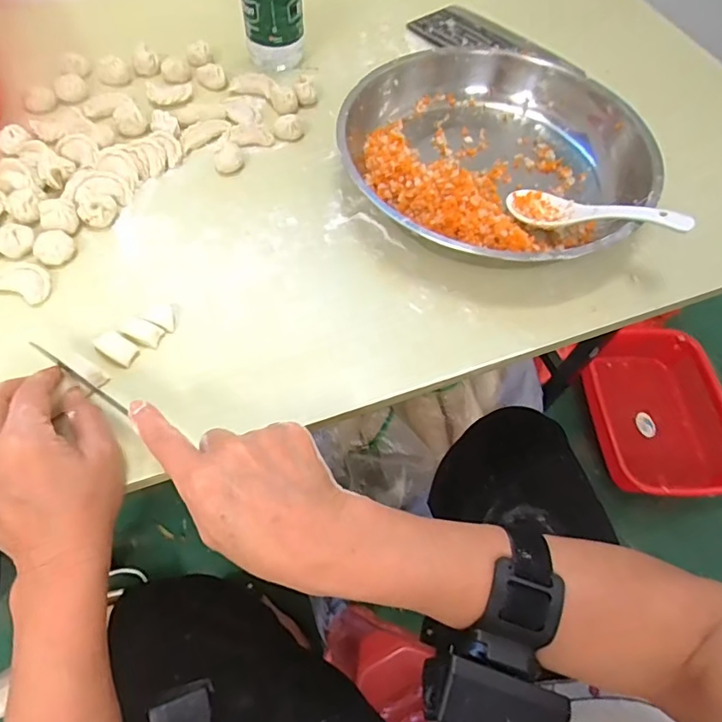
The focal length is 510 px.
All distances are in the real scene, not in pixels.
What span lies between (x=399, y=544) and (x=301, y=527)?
5.0 cm

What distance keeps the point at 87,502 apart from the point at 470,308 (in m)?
0.290

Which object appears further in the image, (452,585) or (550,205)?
(550,205)

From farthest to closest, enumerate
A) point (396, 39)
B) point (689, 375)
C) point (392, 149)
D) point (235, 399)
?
1. point (689, 375)
2. point (396, 39)
3. point (392, 149)
4. point (235, 399)

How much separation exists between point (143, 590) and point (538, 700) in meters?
0.410

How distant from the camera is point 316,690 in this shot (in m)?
0.443

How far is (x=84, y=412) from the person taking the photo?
0.305 metres

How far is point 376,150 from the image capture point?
0.454 m

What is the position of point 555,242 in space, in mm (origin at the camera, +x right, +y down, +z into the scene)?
(166, -101, 431)

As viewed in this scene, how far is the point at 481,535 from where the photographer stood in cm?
27.3

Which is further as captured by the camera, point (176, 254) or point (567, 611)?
point (176, 254)

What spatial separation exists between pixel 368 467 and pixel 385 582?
0.660m

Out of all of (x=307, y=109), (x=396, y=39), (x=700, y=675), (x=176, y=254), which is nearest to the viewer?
(x=700, y=675)

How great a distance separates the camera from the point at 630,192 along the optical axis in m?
0.431

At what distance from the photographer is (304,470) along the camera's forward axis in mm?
264

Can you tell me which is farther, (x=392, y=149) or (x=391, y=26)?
(x=391, y=26)

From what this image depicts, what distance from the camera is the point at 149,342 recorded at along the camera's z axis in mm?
356

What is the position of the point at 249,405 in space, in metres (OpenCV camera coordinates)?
(-0.077, 0.030, 0.348)

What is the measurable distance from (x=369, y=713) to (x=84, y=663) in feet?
0.993

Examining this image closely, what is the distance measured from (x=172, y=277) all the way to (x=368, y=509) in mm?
245

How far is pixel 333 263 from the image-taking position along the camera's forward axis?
40.9cm

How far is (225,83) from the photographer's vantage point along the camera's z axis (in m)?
0.508

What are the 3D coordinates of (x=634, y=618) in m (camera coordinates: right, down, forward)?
(0.135, 0.127, 0.249)
